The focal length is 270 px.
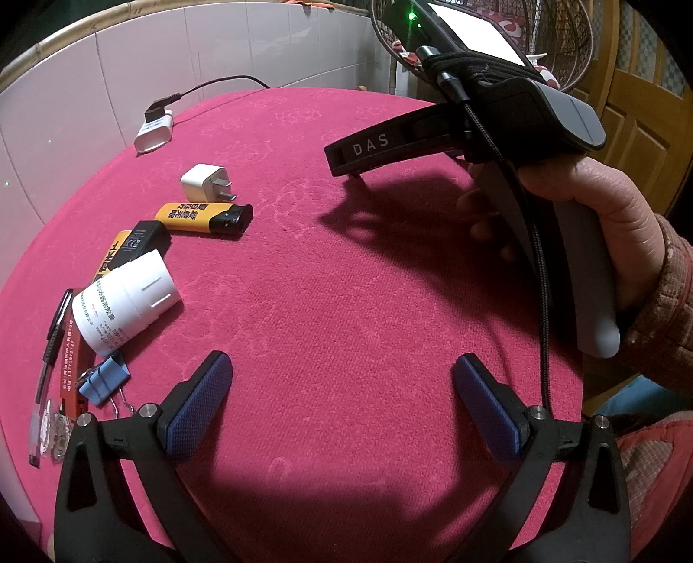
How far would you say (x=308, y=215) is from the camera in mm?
168

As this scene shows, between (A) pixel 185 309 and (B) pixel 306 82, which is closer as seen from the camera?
(A) pixel 185 309

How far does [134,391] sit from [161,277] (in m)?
0.063

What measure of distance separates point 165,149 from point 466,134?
1.130 feet

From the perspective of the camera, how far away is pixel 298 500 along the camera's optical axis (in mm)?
78

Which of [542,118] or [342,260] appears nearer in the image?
[542,118]

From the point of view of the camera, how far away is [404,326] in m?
0.124

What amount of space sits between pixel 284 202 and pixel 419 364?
0.135 m

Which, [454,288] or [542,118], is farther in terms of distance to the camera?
[454,288]

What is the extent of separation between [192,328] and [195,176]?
4.29 inches

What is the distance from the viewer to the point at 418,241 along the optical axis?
0.155 meters

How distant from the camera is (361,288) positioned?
0.136 m

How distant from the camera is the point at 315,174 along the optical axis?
0.643 feet

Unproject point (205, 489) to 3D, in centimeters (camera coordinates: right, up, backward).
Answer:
(-5.8, -8.7, -7.6)

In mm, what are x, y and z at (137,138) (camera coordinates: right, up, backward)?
(-276, 194, -238)

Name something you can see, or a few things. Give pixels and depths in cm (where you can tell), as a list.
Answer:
- white plug (205, 183): 15.6 cm
- pen (46, 377)
- bench (347, 282): 13.9 cm
- red strip (72, 360)
- yellow lighter (204, 219): 15.2 cm
- white bottle (126, 299): 9.5 cm

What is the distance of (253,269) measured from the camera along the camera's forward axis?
144 mm

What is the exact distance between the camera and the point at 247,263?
0.479 feet
